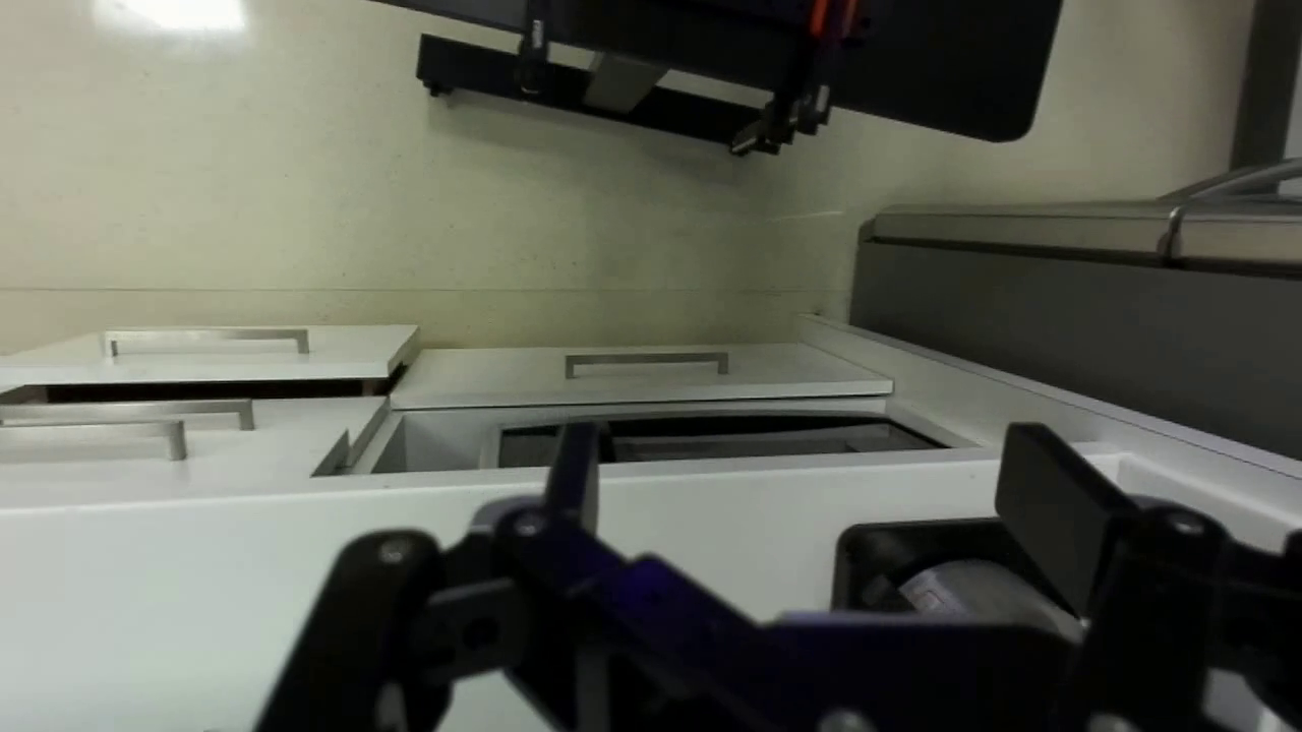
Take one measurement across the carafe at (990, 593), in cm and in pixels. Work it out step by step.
Real size ≈ 11.4 cm
Opposite edges: (909, 579), (1059, 606)
Size in the image = √((1059 − 909)² + (606 − 579)²) = 152 px
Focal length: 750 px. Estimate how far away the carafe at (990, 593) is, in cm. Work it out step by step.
Distance from the camera = focal length × real size ÷ size in the image = 750 × 11.4 ÷ 152 = 56.2 cm
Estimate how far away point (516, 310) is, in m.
1.422
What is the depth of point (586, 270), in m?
1.433
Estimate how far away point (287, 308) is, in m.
1.343
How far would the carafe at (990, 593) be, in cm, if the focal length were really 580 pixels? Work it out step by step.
Distance from the camera = focal length × real size ÷ size in the image = 580 × 11.4 ÷ 152 = 43.5 cm
